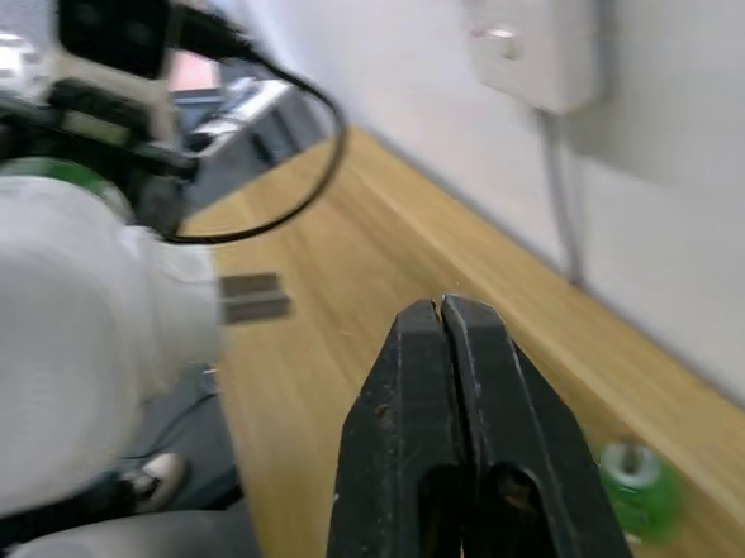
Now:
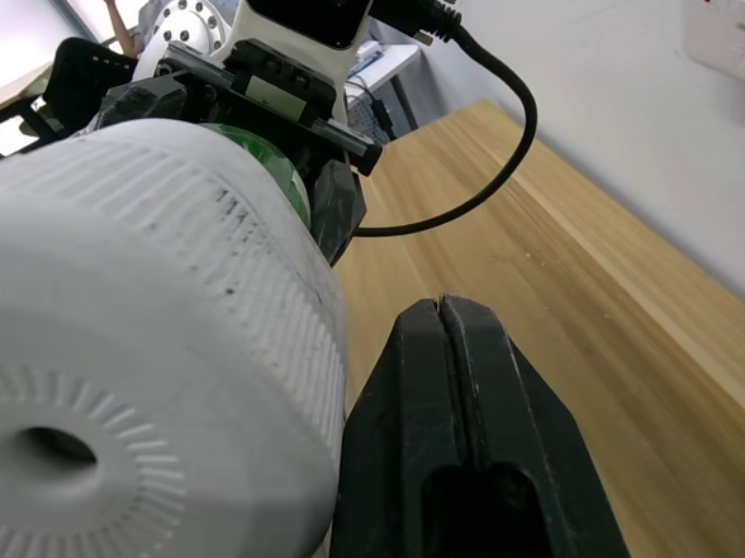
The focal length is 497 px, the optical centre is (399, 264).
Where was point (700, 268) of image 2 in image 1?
[536, 258]
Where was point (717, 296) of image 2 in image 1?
[550, 280]
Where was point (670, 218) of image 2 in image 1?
[509, 217]
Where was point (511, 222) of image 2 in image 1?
[378, 236]
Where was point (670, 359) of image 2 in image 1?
[515, 339]
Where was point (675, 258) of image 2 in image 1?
[517, 252]
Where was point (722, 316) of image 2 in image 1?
[555, 296]
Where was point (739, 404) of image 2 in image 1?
[569, 368]
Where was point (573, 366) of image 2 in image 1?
hidden
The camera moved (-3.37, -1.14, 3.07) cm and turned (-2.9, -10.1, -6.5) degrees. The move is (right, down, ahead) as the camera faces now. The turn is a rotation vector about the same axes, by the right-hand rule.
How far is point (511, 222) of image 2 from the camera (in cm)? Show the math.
Match in image 1: (378, 236)
Lens distortion: small
Corrected for the turn = (378, 236) rotated by (2.9, 10.1, 6.5) degrees = (471, 213)
Parallax in x = 471 − 511 = -40 px
Pixels from centre = 471 − 399 = 72 px
Depth = (focal length × move right − pixels from centre × move ahead) ÷ parallax = (497 × (-3.37) − 72 × 3.07) ÷ (-40) = (-1674.89 − 221.04) ÷ (-40) = -1895.93 ÷ (-40) = 47.4 cm
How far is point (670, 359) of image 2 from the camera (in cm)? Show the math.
Match in image 1: (515, 339)
Lens distortion: small
Corrected for the turn = (515, 339) rotated by (2.9, 10.1, 6.5) degrees = (602, 335)
Parallax in x = 602 − 670 = -68 px
Pixels from centre = 602 − 399 = 203 px
Depth = (focal length × move right − pixels from centre × move ahead) ÷ parallax = (497 × (-3.37) − 203 × 3.07) ÷ (-68) = (-1674.89 − 623.21) ÷ (-68) = -2298.1 ÷ (-68) = 33.8 cm
